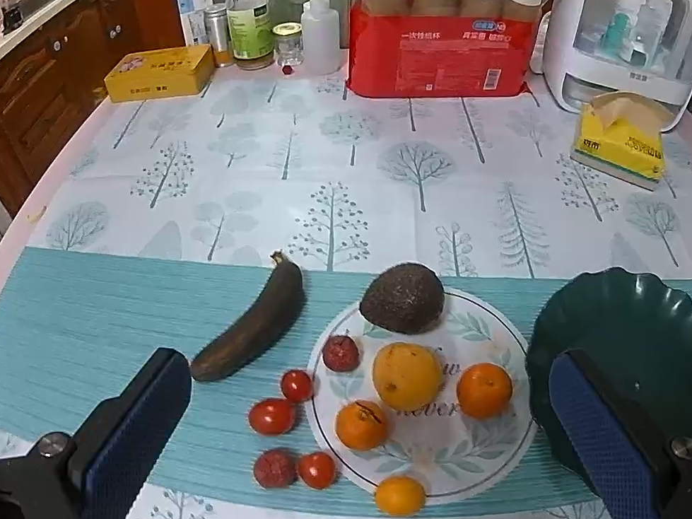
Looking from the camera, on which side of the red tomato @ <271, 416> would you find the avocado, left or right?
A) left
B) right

B

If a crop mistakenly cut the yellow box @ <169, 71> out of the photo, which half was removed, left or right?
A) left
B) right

A

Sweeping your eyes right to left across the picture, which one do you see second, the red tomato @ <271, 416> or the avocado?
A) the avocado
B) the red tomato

B

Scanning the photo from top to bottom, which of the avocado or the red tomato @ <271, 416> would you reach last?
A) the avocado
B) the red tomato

B

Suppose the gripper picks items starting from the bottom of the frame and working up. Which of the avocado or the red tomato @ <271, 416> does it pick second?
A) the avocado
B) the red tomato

A

